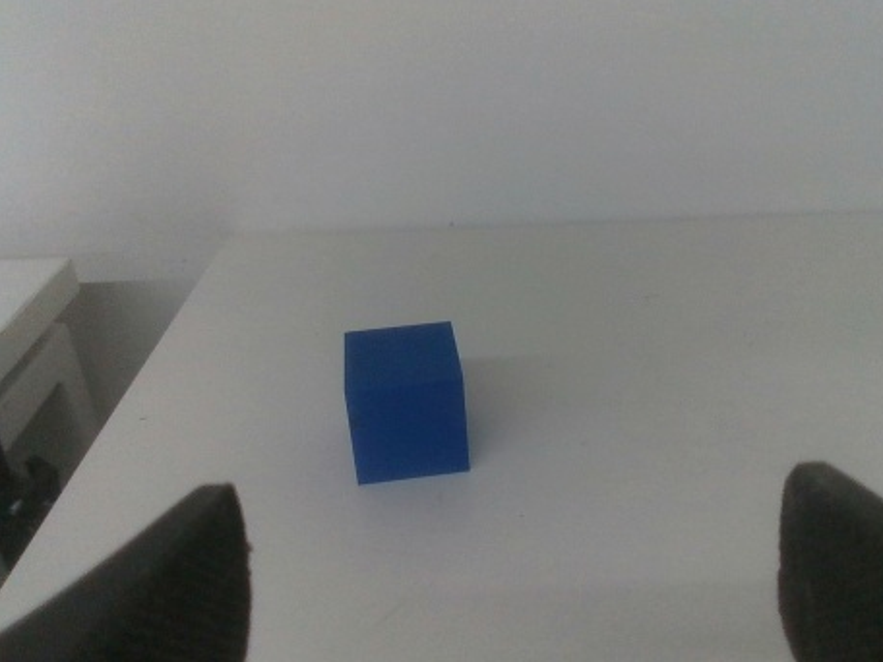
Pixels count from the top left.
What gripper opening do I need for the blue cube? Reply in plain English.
Best guess: 4.8cm.
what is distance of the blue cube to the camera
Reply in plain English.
About 36.2cm from the camera.
